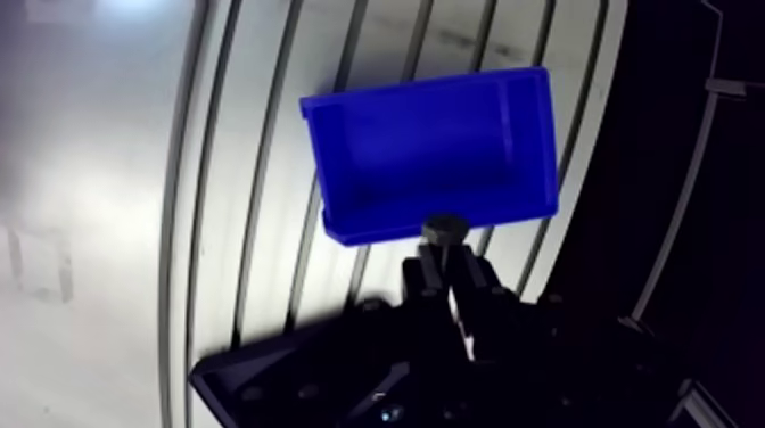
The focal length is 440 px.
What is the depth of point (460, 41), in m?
0.320
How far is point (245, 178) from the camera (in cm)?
35.6
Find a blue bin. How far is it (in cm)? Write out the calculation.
Pixel: (434, 146)
Opposite edges: (317, 173), (554, 139)
Span in pixels = sqrt((554 - 317)**2 + (173 - 139)**2) = 239 px
Physical span ~ 17.0 cm
Distance from the camera = focal length * physical span / span in pixels = 440 * 17.0 / 239 = 31.3 cm
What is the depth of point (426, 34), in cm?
31.8
